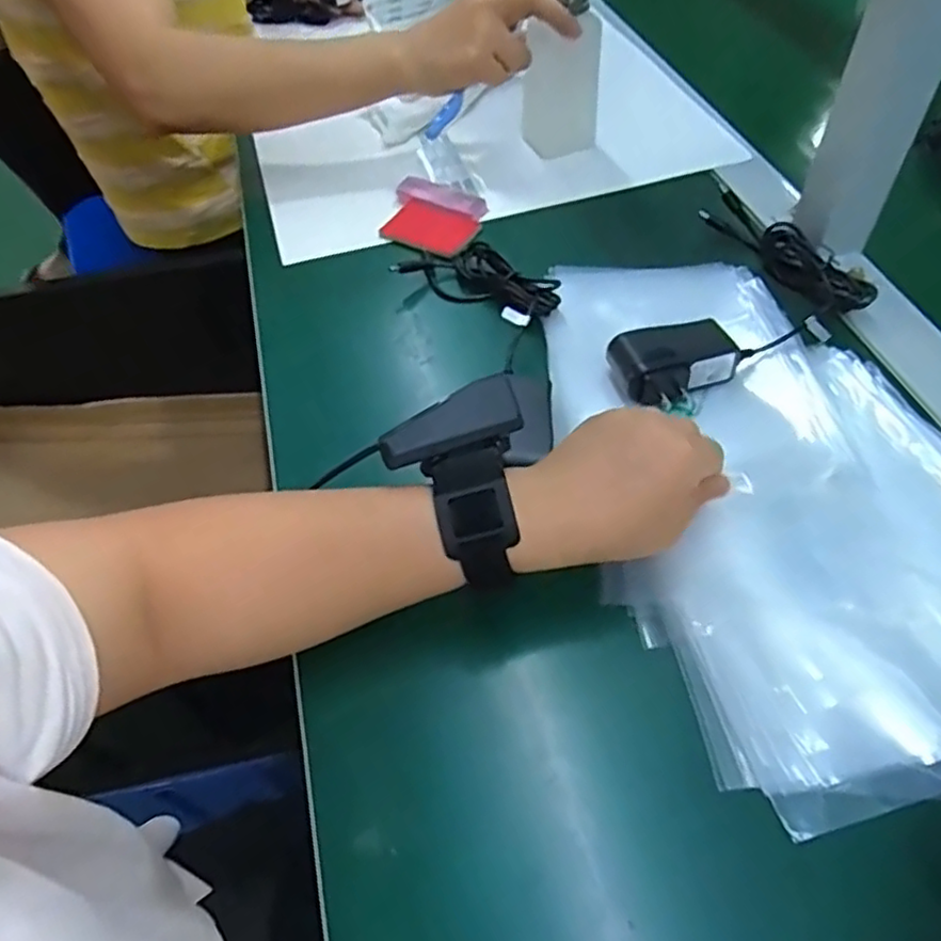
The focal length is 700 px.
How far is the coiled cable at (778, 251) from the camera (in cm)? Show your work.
Endpoints: (721, 189), (873, 303)
Actual size ~ 13.8 cm
Size in the image = sqrt((873 - 721)**2 + (303 - 189)**2) = 190 px
Distance = focal length * actual size / size in the image = 700 * 13.8 / 190 = 50.8 cm
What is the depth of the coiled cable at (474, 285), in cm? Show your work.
Endpoints: (397, 263), (549, 315)
Actual size ~ 11.8 cm
Size in the image = sqrt((549 - 397)**2 + (315 - 263)**2) = 161 px
Distance = focal length * actual size / size in the image = 700 * 11.8 / 161 = 51.3 cm
